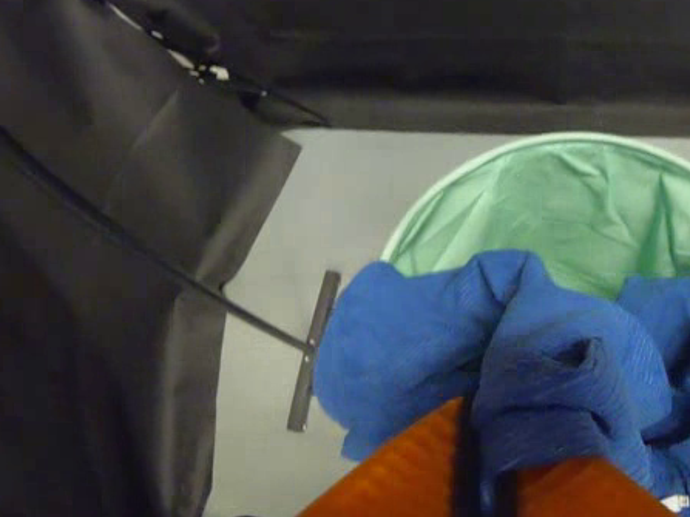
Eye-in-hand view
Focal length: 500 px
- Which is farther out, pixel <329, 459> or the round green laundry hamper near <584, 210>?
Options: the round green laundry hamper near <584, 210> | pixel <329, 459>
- pixel <329, 459>
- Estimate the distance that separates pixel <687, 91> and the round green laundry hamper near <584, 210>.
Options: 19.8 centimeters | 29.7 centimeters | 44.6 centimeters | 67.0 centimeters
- 44.6 centimeters
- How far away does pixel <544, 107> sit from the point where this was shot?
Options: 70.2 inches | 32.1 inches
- 32.1 inches
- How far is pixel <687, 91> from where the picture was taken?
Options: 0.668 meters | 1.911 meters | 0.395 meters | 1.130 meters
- 0.668 meters
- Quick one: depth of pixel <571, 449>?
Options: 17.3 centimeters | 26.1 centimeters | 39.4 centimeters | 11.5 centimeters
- 11.5 centimeters
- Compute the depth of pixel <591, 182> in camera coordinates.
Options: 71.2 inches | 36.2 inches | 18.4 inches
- 18.4 inches
